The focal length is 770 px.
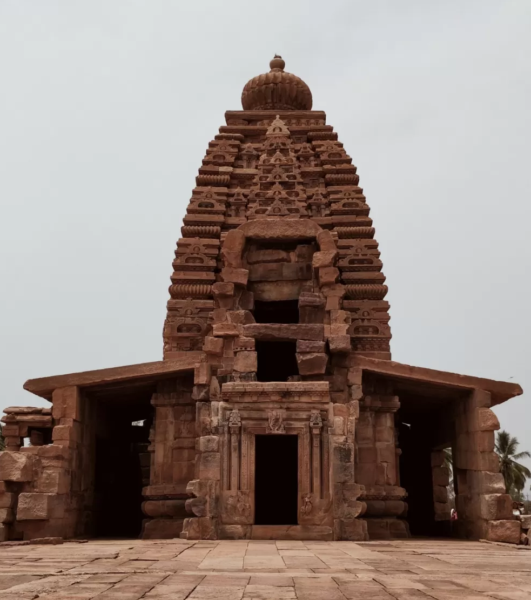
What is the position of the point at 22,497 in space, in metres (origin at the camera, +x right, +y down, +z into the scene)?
(-4.91, 3.99, 15.93)

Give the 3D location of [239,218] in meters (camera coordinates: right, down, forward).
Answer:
(-0.74, -2.33, 22.01)

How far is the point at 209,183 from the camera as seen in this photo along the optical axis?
2265cm

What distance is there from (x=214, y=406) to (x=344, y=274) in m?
6.63

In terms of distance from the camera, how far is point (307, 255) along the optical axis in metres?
19.9

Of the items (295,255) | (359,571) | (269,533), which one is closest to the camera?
(359,571)

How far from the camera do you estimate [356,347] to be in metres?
20.1

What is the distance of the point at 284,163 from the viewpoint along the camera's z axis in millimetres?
21424

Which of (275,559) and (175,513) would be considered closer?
(275,559)

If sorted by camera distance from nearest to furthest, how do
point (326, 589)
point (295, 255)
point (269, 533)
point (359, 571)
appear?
point (326, 589) → point (359, 571) → point (269, 533) → point (295, 255)

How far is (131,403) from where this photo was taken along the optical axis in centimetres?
2085

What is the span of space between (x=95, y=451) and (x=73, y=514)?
2892 millimetres

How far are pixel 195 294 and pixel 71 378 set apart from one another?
478 centimetres

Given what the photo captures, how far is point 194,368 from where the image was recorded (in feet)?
56.9

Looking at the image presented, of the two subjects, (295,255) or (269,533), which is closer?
(269,533)

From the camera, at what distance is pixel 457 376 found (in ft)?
56.4

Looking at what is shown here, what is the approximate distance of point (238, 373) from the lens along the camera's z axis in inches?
676

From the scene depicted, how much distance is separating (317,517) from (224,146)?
12041mm

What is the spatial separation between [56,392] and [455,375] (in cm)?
876

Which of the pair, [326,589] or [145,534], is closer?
[326,589]

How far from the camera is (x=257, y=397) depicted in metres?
16.4

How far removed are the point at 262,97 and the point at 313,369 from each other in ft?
38.5

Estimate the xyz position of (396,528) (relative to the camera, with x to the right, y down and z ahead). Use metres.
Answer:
(3.00, 5.23, 17.95)
